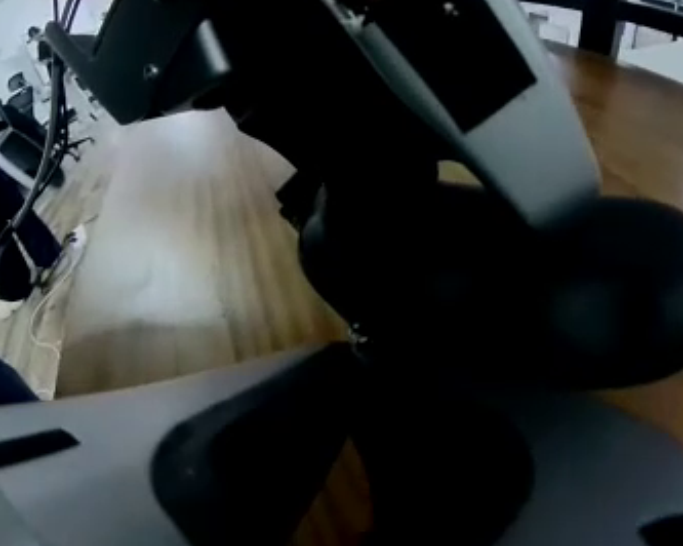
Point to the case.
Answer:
[595, 286]

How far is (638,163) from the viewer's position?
0.150 meters

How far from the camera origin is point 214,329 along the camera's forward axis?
169 millimetres

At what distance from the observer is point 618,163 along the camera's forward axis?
15.6cm

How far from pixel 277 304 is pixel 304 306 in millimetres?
16

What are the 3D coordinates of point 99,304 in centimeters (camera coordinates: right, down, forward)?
(-17.4, 3.1, 19.8)

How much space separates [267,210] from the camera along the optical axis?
0.734ft

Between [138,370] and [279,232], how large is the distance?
121mm

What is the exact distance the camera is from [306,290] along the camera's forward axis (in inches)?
6.82

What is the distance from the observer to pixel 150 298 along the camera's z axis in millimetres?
191

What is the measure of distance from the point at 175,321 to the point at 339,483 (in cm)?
12.4

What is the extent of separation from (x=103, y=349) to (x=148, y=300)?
0.043m

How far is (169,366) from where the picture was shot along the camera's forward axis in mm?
160

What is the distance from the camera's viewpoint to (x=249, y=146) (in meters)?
0.294

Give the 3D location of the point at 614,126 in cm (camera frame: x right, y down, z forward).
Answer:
(22.2, -10.5, 17.9)
